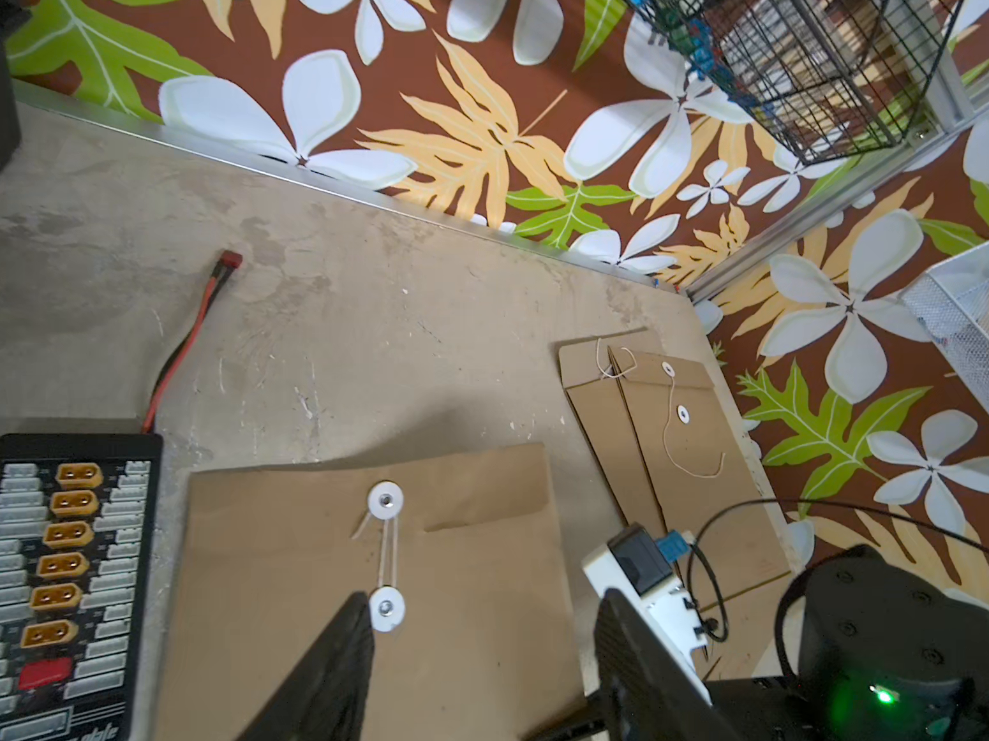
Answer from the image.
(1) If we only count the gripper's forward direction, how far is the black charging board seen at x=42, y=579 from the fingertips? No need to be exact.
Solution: 0.08 m
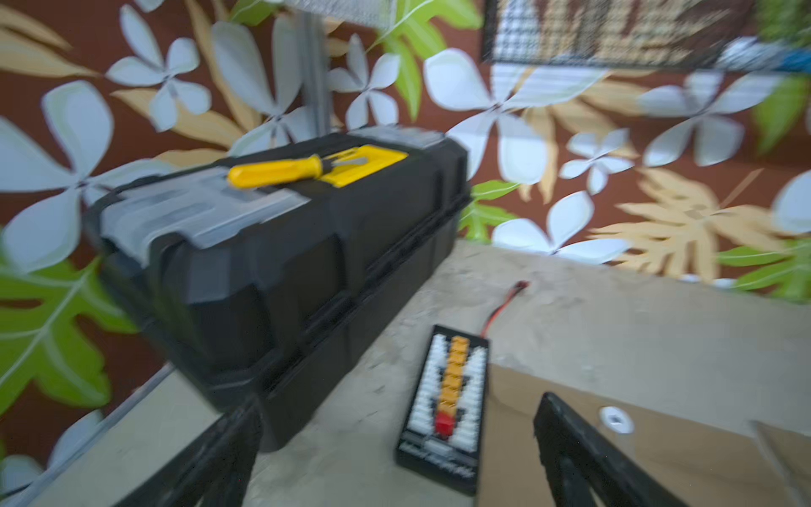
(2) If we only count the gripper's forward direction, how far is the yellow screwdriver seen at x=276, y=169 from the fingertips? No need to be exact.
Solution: 0.17 m
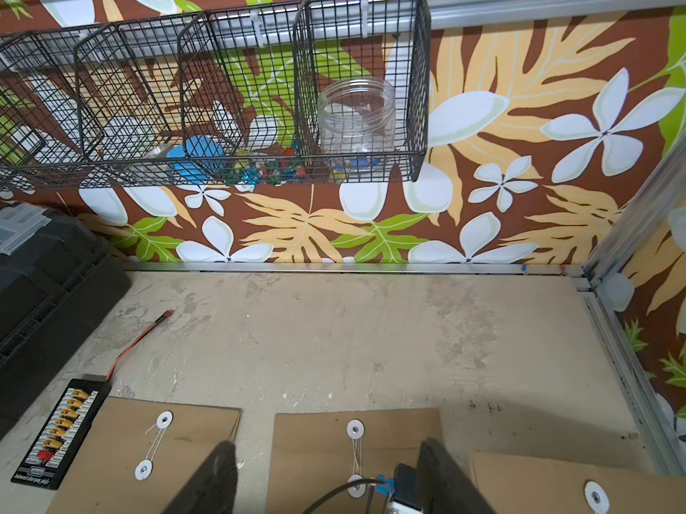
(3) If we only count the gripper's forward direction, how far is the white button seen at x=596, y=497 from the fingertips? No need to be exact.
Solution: 0.11 m
